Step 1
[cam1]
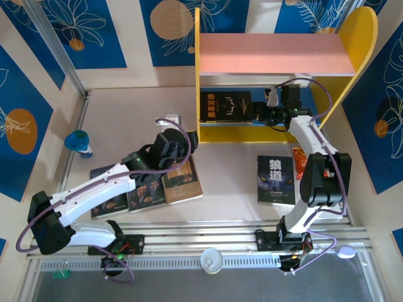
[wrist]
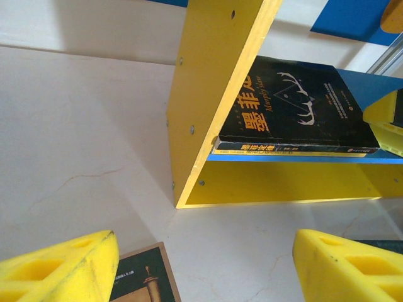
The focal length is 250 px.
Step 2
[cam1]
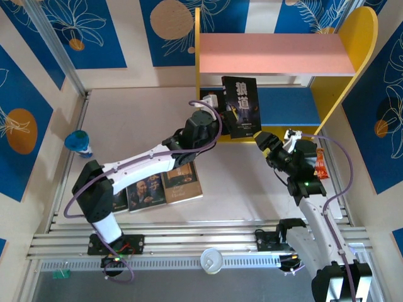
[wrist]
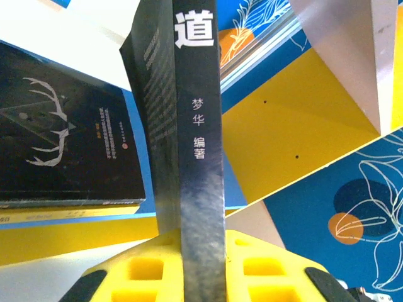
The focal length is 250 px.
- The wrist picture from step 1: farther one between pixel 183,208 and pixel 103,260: pixel 183,208
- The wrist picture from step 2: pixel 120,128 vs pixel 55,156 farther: pixel 120,128
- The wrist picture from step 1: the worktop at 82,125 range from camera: 411 mm
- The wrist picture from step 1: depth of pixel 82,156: 379 mm
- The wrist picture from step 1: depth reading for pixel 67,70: 475 mm
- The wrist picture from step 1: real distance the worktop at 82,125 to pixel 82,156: 61 mm
